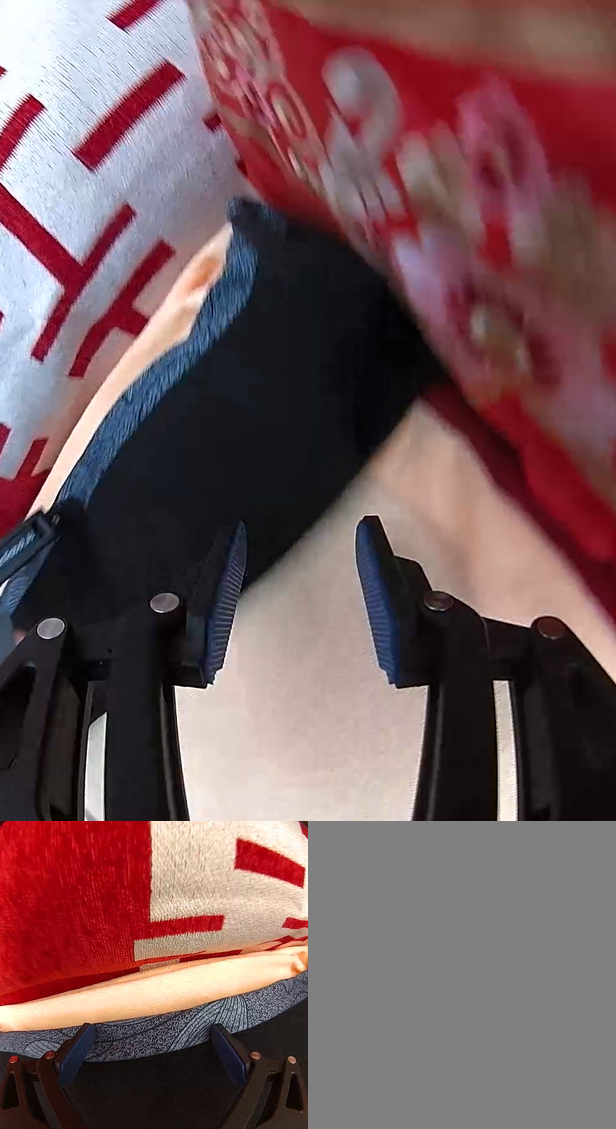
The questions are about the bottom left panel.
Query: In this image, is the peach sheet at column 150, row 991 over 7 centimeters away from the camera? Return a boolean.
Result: true
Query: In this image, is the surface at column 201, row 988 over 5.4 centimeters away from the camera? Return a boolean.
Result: true
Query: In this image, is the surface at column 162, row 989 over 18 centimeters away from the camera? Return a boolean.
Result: false
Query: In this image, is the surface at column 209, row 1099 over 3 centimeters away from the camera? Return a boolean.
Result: true
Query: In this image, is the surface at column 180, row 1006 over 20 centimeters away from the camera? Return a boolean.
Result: false
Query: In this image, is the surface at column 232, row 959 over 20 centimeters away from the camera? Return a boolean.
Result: false
